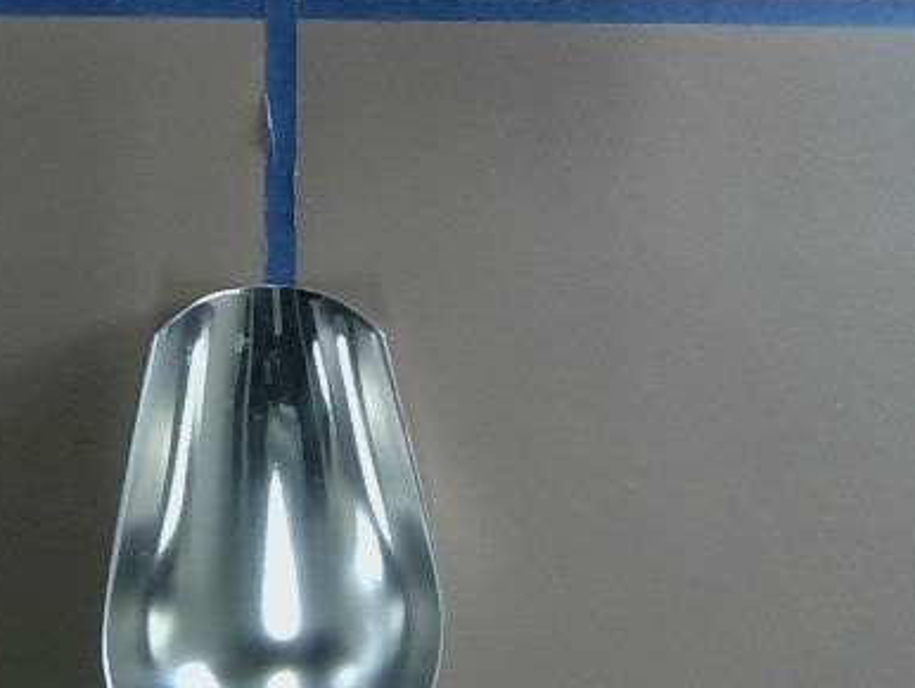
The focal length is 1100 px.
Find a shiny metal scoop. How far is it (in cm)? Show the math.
Location: (273, 620)
Edges: (114, 550), (430, 550)
Size in the image = 430 − 114 = 316 px
Physical size ≈ 9.2 cm
Depth = focal length × physical size / size in the image = 1100 × 9.2 / 316 = 32.0 cm
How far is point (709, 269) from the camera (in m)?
0.354
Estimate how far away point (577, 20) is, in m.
0.348
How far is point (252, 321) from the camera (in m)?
0.335
